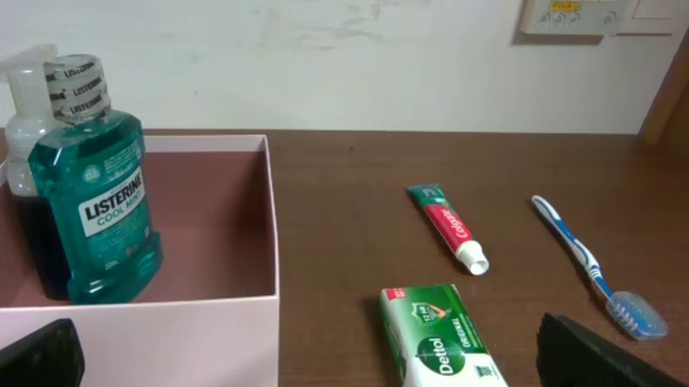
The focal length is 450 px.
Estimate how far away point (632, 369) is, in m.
0.069
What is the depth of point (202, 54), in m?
0.576
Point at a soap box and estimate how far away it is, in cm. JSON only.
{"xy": [454, 382], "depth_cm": 25.2}
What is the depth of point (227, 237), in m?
0.406
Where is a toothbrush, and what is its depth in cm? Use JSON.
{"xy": [639, 319], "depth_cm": 32.0}
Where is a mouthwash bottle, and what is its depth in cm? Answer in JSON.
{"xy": [86, 157], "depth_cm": 26.2}
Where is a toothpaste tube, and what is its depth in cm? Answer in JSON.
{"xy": [429, 196], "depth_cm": 45.9}
